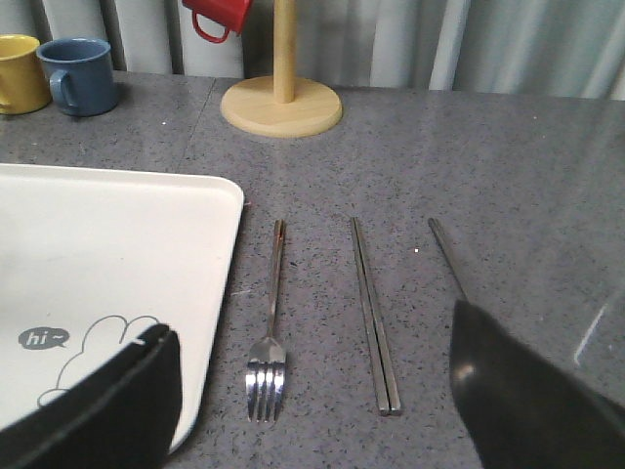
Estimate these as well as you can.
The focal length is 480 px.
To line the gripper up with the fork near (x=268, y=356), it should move 1 in to the left and 5 in down.
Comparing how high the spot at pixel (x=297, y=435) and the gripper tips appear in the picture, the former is lower.
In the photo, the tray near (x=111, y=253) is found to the left of the gripper.
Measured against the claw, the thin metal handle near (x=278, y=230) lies left.
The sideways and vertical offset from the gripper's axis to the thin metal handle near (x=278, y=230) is 1 in to the left and 3 in down.
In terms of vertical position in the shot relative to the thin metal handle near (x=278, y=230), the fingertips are further down.
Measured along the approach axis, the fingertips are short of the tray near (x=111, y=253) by 10 in.
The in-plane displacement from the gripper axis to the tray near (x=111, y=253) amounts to 6 in to the left and 3 in down.
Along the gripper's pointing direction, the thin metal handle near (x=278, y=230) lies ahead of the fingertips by 11 in.
